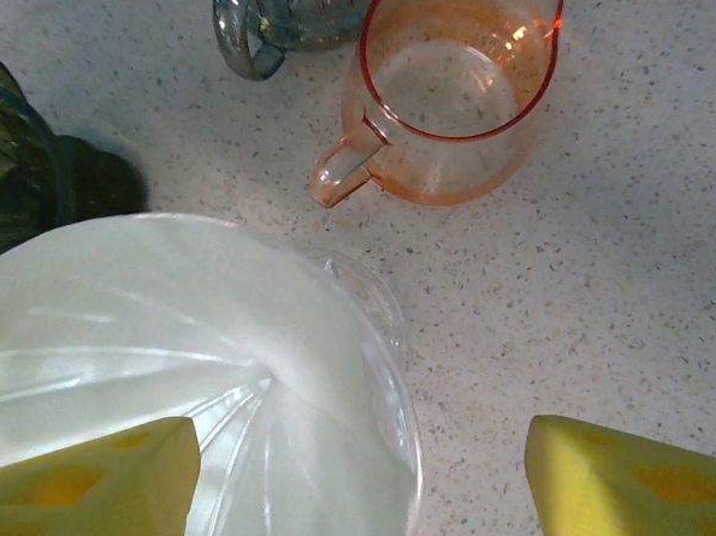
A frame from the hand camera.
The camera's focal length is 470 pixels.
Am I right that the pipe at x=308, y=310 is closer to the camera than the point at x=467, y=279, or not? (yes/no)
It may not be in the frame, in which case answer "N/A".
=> N/A
What's the distance to the point at x=135, y=102 from the camera position in cm? Round it. Tell me briefly.
=> The point at x=135, y=102 is at a depth of 28 centimetres.
From this vantage point, how far off is the case at x=325, y=314 in cm? Round it. Tell me briefly. It may not be in the frame, in which case answer "N/A".
=> N/A
depth of the point at x=503, y=185
[cm] Round it. Answer in a sentence.
=> The point at x=503, y=185 has a depth from the camera of 26 centimetres.
Find a filter and give the pixel. It may not be in the frame, in which case answer "N/A".
=> x=125, y=334
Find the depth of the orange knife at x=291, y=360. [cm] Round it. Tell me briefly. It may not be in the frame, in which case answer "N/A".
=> N/A
